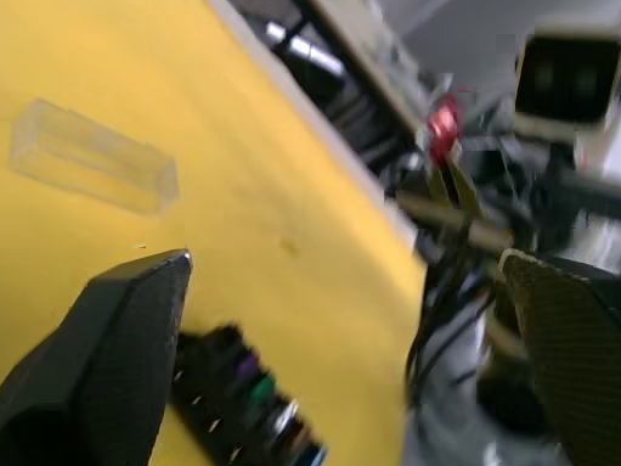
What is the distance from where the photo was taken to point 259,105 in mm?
546

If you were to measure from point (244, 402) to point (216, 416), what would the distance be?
1.4 cm

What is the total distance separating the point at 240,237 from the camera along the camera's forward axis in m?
0.35

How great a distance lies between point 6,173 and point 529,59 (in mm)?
257

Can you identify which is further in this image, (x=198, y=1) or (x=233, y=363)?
(x=198, y=1)

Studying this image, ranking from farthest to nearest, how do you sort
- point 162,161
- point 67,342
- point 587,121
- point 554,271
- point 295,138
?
1. point 295,138
2. point 162,161
3. point 587,121
4. point 554,271
5. point 67,342

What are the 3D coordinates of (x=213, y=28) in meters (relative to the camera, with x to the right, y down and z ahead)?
(-0.121, -0.254, 0.586)

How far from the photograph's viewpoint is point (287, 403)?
0.24 m

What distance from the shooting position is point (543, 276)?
0.09 metres

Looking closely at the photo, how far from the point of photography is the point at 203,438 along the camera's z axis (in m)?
0.22

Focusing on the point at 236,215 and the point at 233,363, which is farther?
the point at 236,215

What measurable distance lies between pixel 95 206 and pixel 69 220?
2.0cm

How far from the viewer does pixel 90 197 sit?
26.4 centimetres

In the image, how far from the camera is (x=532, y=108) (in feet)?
0.71

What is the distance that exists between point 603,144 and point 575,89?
2.9cm

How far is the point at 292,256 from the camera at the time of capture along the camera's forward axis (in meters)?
0.40

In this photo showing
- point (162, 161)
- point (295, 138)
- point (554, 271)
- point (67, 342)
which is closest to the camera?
point (67, 342)

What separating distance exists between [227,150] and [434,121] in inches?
9.80

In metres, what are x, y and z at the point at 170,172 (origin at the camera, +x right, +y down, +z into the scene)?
(-0.098, -0.042, 0.331)

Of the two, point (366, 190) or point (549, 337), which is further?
point (366, 190)

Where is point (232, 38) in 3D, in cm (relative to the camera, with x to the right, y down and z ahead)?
(-10.2, -25.5, 62.0)

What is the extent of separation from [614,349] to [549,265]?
21 mm

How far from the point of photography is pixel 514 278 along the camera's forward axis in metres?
0.10
